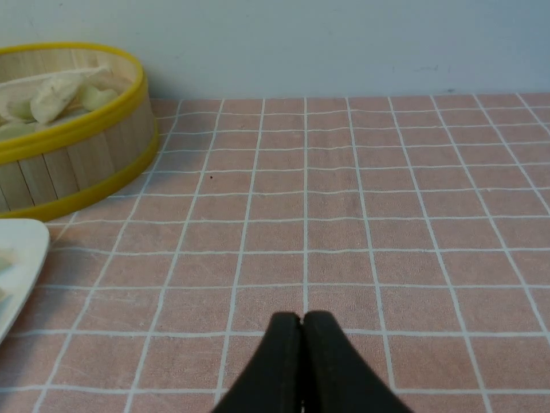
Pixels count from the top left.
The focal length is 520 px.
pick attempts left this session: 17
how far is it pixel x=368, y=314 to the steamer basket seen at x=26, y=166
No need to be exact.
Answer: 28 centimetres
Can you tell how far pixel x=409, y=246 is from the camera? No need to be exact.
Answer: 38 centimetres
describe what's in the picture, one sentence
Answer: A dark gripper points over a grid-patterned surface, with a yellow-rimmed round basket holding pale items and part of a white dish at the left.
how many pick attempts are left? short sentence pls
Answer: There are 17 pick attempts left.
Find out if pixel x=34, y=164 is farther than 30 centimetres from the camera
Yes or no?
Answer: Yes
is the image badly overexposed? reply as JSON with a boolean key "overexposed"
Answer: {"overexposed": false}
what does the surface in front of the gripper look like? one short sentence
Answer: It's a pinkish-brown surface with a grid of pale lines.
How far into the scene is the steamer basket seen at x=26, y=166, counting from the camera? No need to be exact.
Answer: 40 centimetres
